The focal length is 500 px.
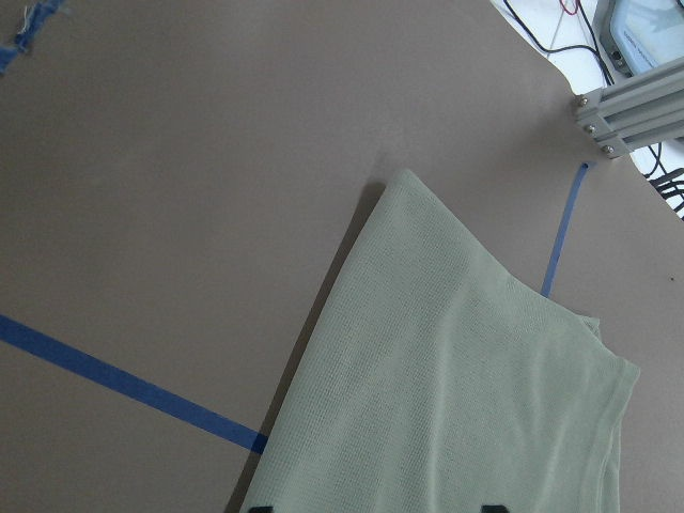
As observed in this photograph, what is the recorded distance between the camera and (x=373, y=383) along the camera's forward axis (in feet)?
1.066

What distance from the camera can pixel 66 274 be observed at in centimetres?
24.1

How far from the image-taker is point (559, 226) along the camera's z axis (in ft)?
1.471

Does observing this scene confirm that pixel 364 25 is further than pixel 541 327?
No

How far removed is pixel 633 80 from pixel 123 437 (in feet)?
1.567

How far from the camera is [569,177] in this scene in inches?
18.28

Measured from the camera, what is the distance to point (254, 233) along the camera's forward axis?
11.59 inches

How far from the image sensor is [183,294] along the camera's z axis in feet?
0.881

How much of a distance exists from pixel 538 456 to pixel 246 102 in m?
0.344

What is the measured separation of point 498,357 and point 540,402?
0.060m

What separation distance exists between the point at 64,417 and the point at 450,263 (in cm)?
26.4

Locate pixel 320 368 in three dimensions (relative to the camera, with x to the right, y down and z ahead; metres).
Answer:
(-0.014, 0.067, 0.306)

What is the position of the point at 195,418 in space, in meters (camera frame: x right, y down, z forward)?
(-0.078, 0.084, 0.264)

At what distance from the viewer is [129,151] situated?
0.862 ft

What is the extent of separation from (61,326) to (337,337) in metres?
0.153

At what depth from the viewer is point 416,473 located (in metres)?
0.330

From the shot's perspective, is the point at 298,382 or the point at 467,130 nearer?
the point at 298,382

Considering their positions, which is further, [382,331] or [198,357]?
[382,331]

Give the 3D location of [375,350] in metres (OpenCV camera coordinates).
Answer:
(0.022, 0.060, 0.330)

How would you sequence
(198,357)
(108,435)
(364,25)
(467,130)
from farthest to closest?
(467,130) > (364,25) > (198,357) > (108,435)

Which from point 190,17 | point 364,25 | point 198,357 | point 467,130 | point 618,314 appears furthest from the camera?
point 618,314

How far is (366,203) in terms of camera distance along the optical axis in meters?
0.340

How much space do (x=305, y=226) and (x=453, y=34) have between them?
0.717ft
